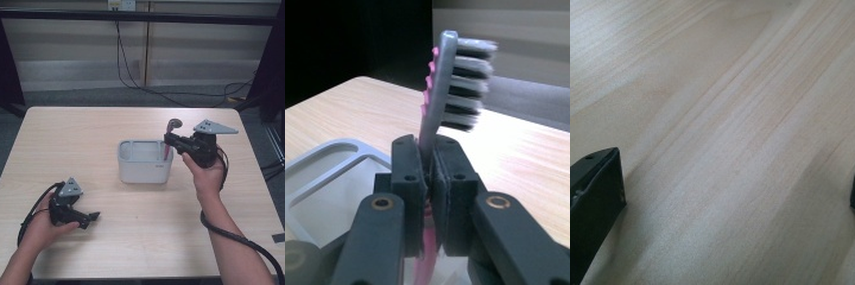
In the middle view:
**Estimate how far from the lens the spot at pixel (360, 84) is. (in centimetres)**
61

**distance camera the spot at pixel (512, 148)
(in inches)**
15

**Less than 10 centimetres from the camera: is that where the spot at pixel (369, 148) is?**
No.

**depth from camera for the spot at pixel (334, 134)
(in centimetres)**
45

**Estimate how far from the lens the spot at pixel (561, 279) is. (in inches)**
2

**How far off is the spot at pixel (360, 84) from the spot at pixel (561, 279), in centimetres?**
61

